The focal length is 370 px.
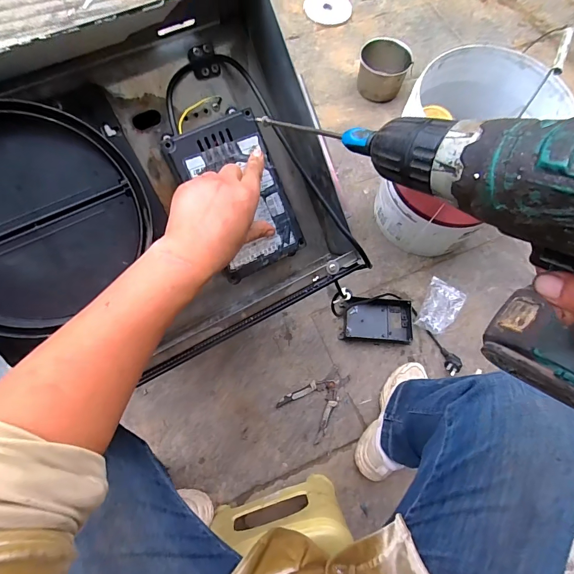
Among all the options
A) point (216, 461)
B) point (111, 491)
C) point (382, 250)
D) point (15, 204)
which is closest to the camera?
point (15, 204)

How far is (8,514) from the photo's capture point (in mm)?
193

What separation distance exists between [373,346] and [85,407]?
0.73 metres

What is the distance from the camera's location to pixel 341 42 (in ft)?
4.28

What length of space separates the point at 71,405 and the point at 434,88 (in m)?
0.90

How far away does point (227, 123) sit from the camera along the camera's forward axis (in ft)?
1.26

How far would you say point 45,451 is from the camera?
0.726ft

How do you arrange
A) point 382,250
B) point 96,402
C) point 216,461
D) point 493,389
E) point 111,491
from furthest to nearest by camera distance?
1. point 382,250
2. point 216,461
3. point 493,389
4. point 111,491
5. point 96,402

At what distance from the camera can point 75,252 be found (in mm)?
344

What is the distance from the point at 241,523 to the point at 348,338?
1.477 ft

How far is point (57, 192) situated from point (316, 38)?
129.0 cm

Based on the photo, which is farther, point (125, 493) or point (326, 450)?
point (326, 450)

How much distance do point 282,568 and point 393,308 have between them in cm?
61.8

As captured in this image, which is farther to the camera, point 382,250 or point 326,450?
point 382,250

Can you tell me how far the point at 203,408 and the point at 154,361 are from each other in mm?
489

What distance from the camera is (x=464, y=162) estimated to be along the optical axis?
0.18 meters

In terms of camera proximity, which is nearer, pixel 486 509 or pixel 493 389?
pixel 486 509

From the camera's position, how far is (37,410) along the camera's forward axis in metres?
0.23

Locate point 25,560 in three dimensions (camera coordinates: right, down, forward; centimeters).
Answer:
(-13.2, 13.9, 18.8)

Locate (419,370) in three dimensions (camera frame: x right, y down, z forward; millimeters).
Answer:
(295, 186, 824)

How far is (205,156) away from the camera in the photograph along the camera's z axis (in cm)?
38.1

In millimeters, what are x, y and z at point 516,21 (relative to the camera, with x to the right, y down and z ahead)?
(910, -1050, 1465)

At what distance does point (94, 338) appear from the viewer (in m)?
0.26
